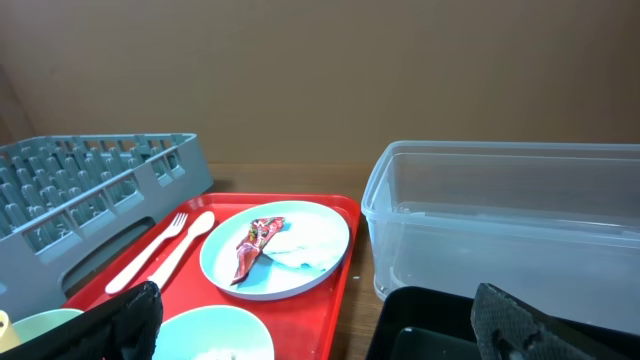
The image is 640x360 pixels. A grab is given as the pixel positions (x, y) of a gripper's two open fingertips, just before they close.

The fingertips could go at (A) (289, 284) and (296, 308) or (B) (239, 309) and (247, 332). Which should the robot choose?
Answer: A

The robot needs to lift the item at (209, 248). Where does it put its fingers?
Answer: [[227, 256], [275, 245]]

